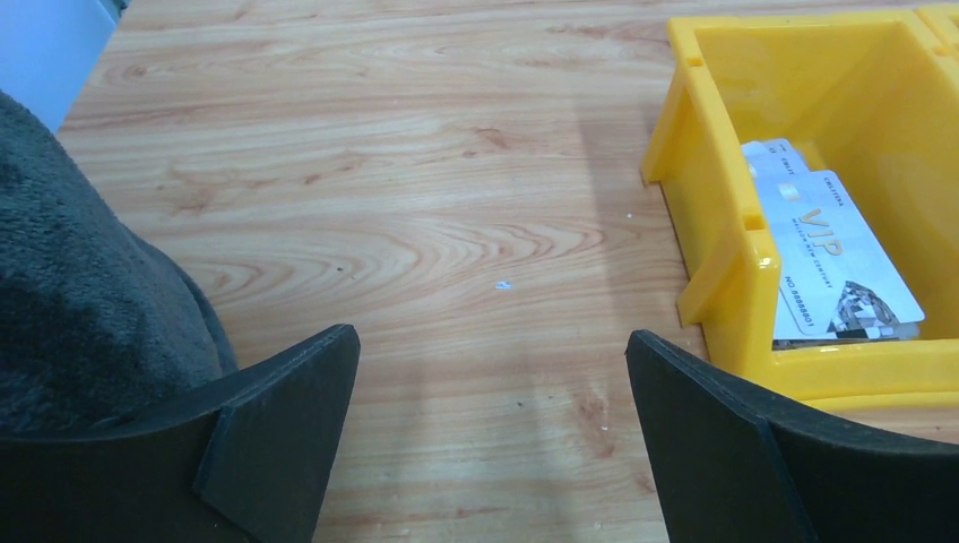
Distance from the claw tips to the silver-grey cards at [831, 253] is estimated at 176 mm.
